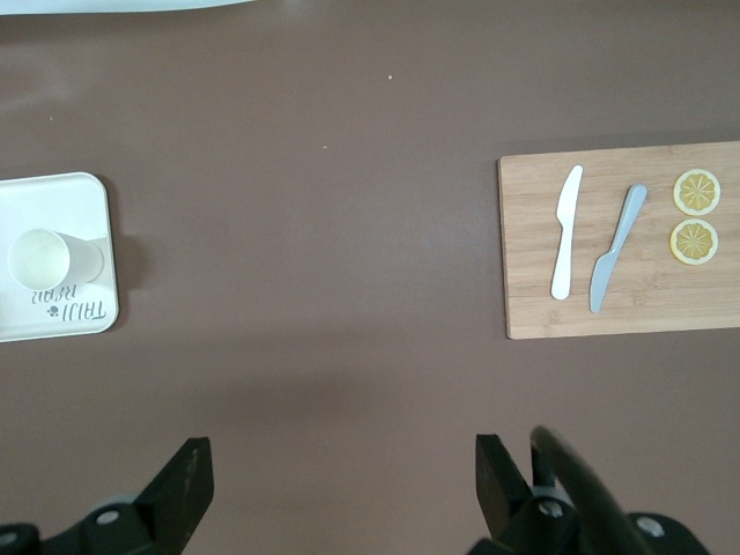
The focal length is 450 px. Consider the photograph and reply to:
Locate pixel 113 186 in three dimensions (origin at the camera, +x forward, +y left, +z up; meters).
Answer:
(0.612, 0.357, 0.128)

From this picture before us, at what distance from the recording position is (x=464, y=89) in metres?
0.592

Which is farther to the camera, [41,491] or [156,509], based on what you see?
[41,491]

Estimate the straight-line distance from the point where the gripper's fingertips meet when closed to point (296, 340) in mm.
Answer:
452

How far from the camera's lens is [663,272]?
574mm

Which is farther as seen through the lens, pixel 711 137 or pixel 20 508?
pixel 20 508

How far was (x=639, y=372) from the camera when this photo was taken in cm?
58.8

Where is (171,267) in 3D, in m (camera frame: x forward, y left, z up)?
(0.611, 0.276, 0.016)

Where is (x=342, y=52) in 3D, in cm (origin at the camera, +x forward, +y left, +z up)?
(59.8, 4.0, 30.5)

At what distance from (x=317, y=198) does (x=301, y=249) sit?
2.82 inches

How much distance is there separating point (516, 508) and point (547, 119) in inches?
22.89

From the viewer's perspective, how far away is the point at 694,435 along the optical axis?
1.922 feet

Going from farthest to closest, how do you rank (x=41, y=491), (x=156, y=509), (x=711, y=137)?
1. (x=41, y=491)
2. (x=711, y=137)
3. (x=156, y=509)

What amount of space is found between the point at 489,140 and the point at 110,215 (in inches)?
20.73

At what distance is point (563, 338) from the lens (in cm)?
59.1

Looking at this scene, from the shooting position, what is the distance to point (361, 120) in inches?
23.56

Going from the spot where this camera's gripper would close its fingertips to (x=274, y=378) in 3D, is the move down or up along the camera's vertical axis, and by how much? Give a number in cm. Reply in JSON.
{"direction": "down", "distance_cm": 7.5}

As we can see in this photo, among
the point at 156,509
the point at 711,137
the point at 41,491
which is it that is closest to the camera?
the point at 156,509

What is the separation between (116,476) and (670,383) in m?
0.764

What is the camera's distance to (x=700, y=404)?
1.919ft

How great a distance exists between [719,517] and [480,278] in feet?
1.460

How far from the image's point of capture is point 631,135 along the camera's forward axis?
585mm

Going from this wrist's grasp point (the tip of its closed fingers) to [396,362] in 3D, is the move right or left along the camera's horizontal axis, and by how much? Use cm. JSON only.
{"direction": "right", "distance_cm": 4.2}

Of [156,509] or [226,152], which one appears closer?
[156,509]

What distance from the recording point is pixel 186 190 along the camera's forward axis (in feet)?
1.996

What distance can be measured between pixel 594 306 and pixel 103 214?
0.669 meters

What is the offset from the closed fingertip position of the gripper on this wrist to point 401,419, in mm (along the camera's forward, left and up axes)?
(438, -50, -128)
